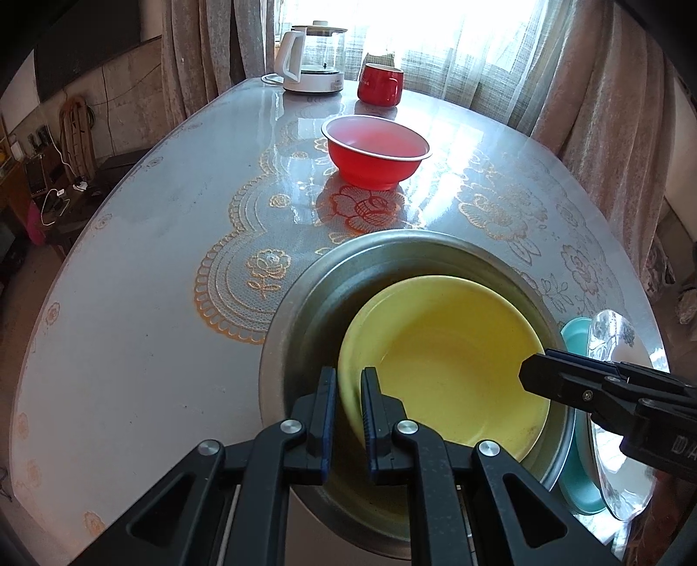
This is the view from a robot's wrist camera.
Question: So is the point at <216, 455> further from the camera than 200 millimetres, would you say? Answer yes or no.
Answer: No.

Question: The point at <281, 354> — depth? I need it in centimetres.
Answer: 10.8 centimetres.

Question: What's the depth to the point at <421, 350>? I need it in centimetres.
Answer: 16.0 centimetres.

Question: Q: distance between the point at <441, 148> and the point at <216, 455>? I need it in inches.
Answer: 17.8 inches.

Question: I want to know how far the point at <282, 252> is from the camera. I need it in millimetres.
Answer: 203 millimetres.

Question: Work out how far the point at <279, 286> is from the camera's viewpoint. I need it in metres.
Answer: 0.187 metres.

